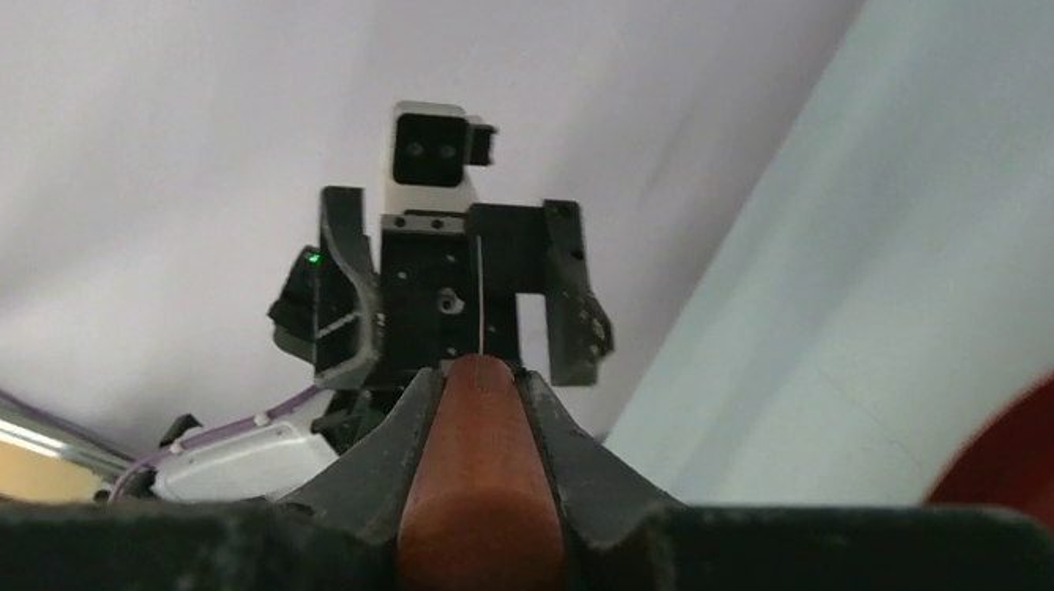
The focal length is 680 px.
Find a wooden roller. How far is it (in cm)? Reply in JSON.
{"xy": [482, 536], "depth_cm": 6.5}
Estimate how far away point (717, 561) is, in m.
0.033
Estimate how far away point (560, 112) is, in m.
0.751
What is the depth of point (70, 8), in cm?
72.3
